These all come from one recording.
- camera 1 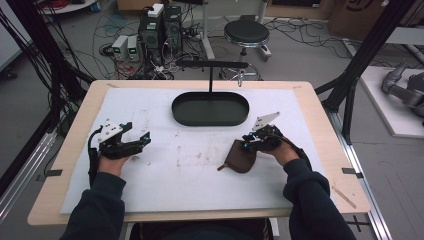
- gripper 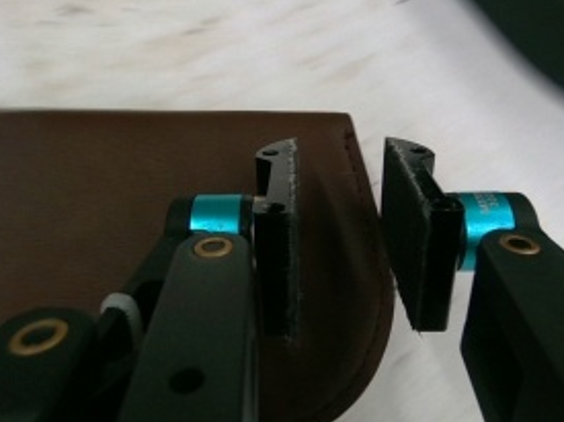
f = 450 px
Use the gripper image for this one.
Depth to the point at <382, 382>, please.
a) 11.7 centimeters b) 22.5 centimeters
a
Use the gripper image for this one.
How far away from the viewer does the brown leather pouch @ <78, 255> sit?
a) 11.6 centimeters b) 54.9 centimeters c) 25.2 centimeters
a
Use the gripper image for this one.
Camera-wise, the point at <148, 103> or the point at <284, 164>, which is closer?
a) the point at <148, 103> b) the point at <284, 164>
b
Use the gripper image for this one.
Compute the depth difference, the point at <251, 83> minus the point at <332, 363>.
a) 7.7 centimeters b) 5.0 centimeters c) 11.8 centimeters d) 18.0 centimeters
b
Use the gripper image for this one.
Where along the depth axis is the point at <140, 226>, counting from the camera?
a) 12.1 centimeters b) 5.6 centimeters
a
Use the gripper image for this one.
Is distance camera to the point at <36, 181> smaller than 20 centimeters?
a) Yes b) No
a
